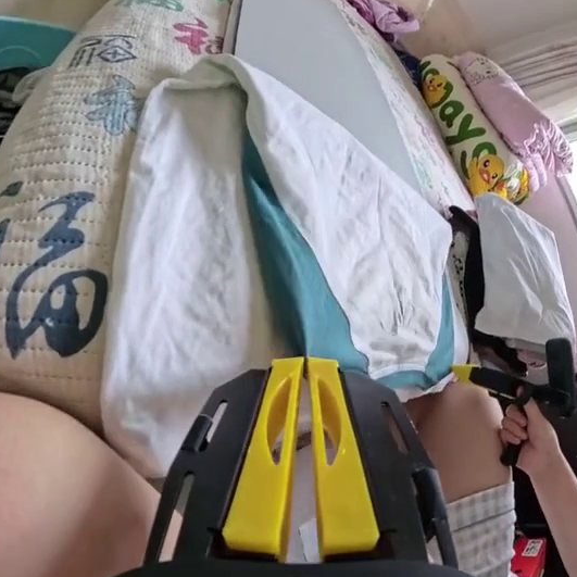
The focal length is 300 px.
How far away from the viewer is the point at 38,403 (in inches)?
4.32

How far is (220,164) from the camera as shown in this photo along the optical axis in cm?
22.3

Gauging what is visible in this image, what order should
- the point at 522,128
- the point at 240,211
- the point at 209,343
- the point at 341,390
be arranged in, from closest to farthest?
the point at 341,390, the point at 209,343, the point at 240,211, the point at 522,128

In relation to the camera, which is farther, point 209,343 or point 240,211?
point 240,211

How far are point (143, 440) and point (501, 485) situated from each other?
1.573 ft

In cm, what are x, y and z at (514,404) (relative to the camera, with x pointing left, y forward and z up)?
(-32.5, 33.8, -15.1)

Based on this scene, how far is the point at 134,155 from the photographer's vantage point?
0.18 metres

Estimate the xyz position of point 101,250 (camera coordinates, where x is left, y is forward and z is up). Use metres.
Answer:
(0.098, 0.146, 0.024)

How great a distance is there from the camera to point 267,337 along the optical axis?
199mm

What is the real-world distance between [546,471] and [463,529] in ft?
0.49

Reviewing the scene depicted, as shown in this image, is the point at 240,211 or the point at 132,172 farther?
the point at 240,211

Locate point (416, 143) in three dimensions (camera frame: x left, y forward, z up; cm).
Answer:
(-34.5, 77.4, 41.8)

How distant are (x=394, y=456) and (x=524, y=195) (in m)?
1.85

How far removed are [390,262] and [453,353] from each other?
8.41 inches

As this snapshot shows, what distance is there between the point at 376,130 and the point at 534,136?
1.09m

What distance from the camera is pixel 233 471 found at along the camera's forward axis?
0.07 m

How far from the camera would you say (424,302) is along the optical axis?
0.38 metres

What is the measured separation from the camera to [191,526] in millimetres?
53

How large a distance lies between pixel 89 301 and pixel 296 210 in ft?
0.55

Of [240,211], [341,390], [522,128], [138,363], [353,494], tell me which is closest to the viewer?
[353,494]

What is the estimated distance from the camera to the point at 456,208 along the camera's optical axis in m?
0.71

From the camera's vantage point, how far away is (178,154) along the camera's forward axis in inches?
7.87

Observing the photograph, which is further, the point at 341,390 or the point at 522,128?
the point at 522,128
